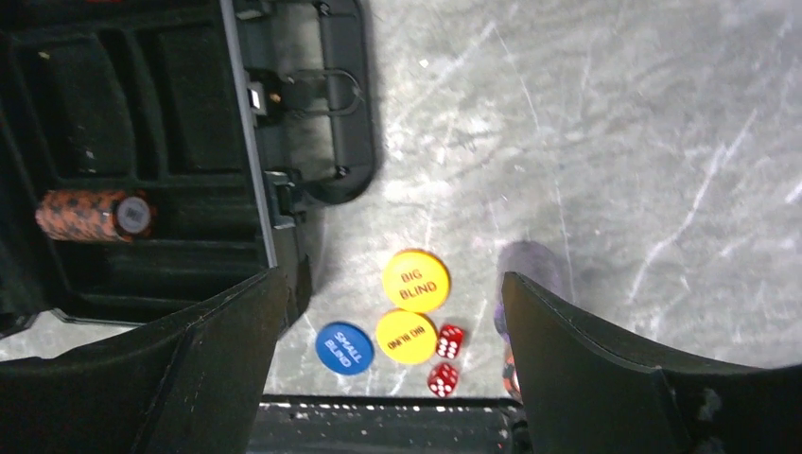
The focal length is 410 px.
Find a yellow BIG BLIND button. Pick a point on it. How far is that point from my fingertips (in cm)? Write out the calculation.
Where the fingertips would meet: at (392, 276), depth ≈ 14.9 cm
Yellow BIG BLIND button: at (416, 281), depth ≈ 29.8 cm
Ahead = object depth - fingertip depth = 29.8 - 14.9 = 14.9 cm
Right of the fingertips ≈ 1.2 cm
Down from the fingertips ≈ 2.2 cm
Straight-line distance = √(ahead² + right² + down²) = √(14.9² + 1.2² + 2.2²) = 15.1 cm
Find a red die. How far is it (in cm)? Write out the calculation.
Position in the image: (444, 375)
Opposite edges: (435, 393), (451, 366)
Apparent size = √((451 - 435)² + (393 - 366)²) = 31 px
Physical size ≈ 2.3 cm
Depth = focal length · physical size / apparent size = 410 · 2.3 / 31 = 30.4 cm
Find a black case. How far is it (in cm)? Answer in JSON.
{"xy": [151, 103], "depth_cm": 28.2}
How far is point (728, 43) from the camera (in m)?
0.215
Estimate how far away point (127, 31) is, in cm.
26.1
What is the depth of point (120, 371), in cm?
6.4
